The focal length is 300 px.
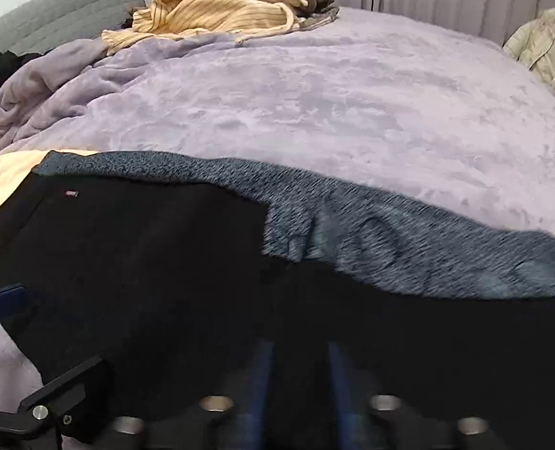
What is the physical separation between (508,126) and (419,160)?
0.236 metres

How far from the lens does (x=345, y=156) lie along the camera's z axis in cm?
27.0

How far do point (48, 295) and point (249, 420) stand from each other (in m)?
0.201

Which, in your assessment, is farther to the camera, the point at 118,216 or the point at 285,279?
the point at 118,216

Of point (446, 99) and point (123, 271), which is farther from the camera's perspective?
point (446, 99)

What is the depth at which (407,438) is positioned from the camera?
0.180 feet

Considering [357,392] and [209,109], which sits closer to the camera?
[357,392]

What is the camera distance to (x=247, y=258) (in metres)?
0.186

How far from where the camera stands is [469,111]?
34.8 cm

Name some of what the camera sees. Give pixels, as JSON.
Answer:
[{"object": "pants", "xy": [163, 283]}]

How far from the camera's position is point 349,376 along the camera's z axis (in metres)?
0.091

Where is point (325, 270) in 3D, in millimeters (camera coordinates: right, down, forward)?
(29, 28, 176)

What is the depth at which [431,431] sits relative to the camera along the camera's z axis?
0.057 metres

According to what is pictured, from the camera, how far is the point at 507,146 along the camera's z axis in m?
0.288

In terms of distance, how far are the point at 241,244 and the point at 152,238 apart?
0.069 m

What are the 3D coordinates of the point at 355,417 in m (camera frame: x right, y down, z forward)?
(0.022, 0.053, 0.067)

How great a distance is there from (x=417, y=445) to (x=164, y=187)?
0.813ft

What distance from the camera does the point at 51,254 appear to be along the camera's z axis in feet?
0.676
